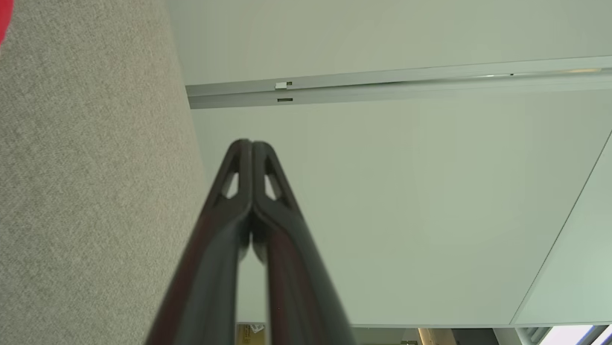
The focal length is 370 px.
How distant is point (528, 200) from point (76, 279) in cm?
97.6

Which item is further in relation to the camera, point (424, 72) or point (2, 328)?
point (424, 72)

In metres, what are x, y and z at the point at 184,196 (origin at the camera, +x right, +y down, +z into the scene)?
(-0.131, 0.027, 0.382)

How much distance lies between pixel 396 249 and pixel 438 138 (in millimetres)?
372

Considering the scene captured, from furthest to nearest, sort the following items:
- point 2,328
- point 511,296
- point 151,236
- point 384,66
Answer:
1. point 511,296
2. point 384,66
3. point 151,236
4. point 2,328

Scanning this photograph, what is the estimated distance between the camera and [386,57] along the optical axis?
69.9 cm

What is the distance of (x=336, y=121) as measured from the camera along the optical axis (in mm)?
821

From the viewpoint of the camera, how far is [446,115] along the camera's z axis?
80.2 cm

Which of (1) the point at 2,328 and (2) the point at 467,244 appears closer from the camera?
(1) the point at 2,328

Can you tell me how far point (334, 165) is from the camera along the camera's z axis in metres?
0.899

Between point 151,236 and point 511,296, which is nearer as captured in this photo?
point 151,236

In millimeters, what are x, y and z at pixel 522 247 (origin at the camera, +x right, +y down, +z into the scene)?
(536, 183, 1028)

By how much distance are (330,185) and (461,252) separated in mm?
404

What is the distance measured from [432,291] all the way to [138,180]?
1088 millimetres

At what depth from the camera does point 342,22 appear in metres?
0.643

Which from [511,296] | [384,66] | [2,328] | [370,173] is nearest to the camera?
[2,328]

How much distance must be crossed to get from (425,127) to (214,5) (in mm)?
506

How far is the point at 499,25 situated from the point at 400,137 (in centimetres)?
28.5

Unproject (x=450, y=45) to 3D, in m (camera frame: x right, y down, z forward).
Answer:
(0.257, -0.229, 0.682)

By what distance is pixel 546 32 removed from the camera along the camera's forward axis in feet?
2.182

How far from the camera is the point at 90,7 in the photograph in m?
0.197

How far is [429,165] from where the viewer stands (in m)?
0.891

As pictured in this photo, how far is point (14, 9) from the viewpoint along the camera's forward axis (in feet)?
0.447
